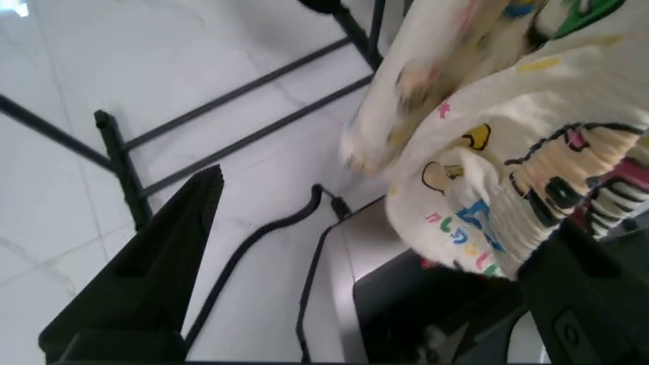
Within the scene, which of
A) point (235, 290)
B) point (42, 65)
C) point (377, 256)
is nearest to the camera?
point (377, 256)

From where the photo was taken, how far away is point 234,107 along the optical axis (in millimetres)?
862

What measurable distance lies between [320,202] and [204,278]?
0.308 m

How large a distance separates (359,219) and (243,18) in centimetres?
76.7

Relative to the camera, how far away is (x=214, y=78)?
89.7 cm

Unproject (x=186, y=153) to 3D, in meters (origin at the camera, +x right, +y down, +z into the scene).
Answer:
(-0.342, -0.075, 0.821)

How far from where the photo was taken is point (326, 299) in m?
0.483

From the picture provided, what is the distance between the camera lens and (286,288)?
0.714m

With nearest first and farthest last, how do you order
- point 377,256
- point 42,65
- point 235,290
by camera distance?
point 377,256 → point 235,290 → point 42,65

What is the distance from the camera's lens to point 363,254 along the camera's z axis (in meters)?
0.493

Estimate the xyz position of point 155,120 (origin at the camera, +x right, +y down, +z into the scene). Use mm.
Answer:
(-438, -167, 857)

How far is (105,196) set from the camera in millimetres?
787

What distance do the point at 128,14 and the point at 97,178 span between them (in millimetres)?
533

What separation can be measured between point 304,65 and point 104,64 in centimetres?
57.0

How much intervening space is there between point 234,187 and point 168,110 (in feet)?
0.963

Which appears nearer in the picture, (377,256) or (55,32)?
(377,256)

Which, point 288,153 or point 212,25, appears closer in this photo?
point 288,153

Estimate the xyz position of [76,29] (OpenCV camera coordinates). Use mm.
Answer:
(-735, -460, 970)

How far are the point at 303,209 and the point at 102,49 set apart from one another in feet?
2.510

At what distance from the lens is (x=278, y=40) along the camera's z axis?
937 millimetres

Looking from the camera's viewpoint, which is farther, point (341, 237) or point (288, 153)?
point (288, 153)

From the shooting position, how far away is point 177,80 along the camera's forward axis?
0.897 m

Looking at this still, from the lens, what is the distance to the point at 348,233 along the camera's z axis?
1.642 feet
